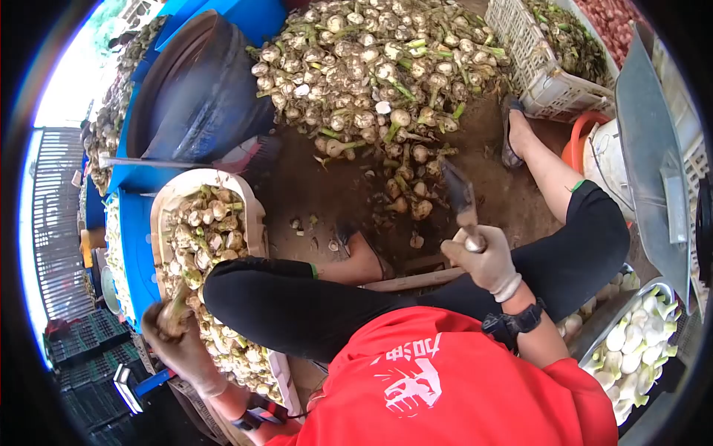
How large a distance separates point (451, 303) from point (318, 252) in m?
0.460

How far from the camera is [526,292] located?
256 mm

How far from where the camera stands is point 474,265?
0.269 m

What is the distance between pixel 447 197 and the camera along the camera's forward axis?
0.639m

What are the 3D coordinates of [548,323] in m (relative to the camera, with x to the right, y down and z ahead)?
(0.267, 0.138, 0.238)

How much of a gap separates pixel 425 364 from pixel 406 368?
2.3cm

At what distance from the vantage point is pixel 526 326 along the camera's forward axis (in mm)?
244

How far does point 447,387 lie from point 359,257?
42.7 centimetres

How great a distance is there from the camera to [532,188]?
0.574m

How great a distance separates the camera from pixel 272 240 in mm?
787

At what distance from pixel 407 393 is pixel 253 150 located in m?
0.779

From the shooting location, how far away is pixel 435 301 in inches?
18.30

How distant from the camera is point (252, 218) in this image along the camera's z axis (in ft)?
1.599

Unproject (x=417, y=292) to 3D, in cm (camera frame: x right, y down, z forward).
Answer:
(11.6, 14.5, 51.2)

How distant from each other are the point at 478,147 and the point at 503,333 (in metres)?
0.545

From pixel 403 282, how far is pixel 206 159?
70.0 centimetres

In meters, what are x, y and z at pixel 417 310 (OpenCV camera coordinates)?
(0.080, 0.130, 0.349)

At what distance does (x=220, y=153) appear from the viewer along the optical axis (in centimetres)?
59.3
